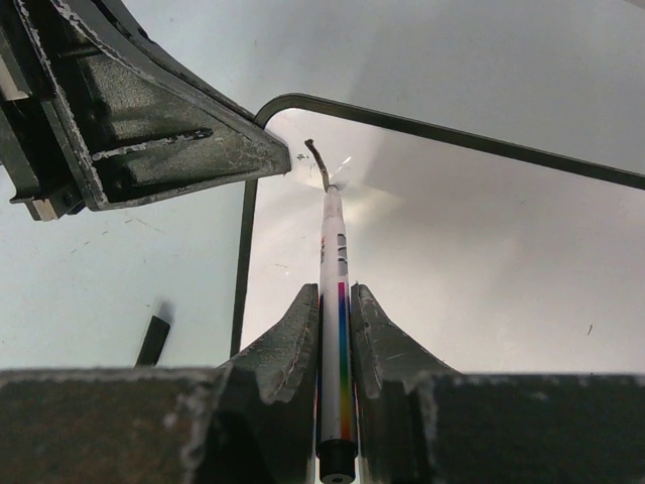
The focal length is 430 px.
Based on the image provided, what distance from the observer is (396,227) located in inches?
7.99

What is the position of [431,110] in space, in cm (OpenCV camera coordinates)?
(9.5, -11.4, 37.1)

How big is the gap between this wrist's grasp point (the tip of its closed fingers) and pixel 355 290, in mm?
18

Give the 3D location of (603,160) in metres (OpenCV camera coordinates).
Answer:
(0.245, -0.071, 0.367)

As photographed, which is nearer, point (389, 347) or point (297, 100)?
point (389, 347)

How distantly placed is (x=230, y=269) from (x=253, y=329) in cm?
9.6

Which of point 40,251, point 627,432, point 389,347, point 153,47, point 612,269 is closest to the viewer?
point 627,432

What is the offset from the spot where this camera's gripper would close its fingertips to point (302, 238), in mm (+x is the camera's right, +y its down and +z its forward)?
(-14, -19, 64)

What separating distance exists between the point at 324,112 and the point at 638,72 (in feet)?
1.221

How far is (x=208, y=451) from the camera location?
0.114 ft

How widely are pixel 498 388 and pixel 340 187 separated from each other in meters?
0.168

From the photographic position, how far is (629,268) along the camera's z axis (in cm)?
20.1

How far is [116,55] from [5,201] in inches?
9.86

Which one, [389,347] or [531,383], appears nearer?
[531,383]

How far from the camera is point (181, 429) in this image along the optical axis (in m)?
0.032

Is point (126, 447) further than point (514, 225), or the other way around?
point (514, 225)

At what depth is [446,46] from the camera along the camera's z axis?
0.386 metres

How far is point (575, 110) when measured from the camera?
0.376 metres

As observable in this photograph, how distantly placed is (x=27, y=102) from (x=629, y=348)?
304 millimetres

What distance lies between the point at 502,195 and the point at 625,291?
8.7 cm

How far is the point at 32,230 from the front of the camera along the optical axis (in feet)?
1.103

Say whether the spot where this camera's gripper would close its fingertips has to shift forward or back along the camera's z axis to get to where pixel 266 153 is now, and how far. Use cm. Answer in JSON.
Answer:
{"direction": "forward", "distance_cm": 3.8}

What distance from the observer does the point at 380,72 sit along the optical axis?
0.378 metres

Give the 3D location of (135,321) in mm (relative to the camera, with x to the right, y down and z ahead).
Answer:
(-139, 59, 326)

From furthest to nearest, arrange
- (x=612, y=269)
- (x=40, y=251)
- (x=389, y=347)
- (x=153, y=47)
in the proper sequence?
(x=40, y=251) → (x=612, y=269) → (x=153, y=47) → (x=389, y=347)

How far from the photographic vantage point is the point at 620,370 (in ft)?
0.779

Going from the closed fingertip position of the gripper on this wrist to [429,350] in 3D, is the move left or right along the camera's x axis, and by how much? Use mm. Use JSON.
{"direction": "right", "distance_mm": 56}
